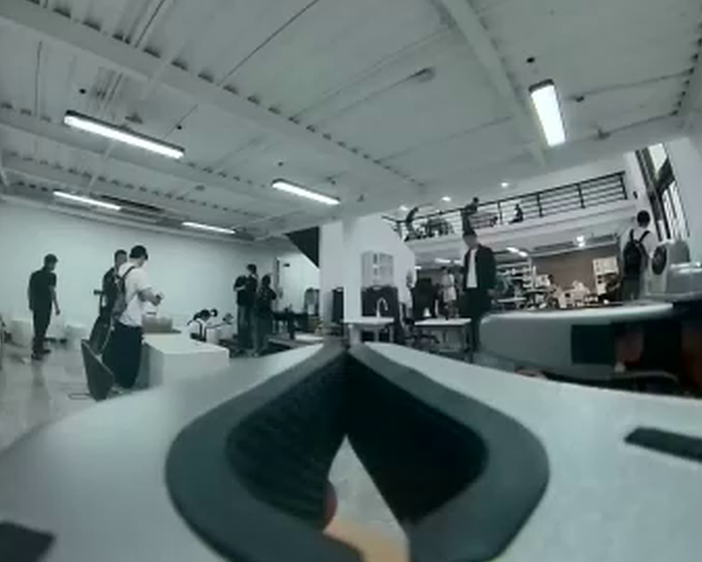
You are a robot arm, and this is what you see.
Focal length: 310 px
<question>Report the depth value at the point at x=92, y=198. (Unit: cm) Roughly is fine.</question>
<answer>Roughly 383 centimeters.</answer>
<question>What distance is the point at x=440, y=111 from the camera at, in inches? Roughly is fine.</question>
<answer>I'd estimate 105 inches.</answer>
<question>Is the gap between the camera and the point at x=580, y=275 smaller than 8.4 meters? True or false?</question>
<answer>True.</answer>
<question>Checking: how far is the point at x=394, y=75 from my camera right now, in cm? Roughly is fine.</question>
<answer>It's 212 centimeters away.</answer>
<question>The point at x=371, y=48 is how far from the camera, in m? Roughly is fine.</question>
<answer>1.82 meters.</answer>
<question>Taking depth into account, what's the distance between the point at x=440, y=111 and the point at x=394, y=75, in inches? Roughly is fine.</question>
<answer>About 30 inches.</answer>
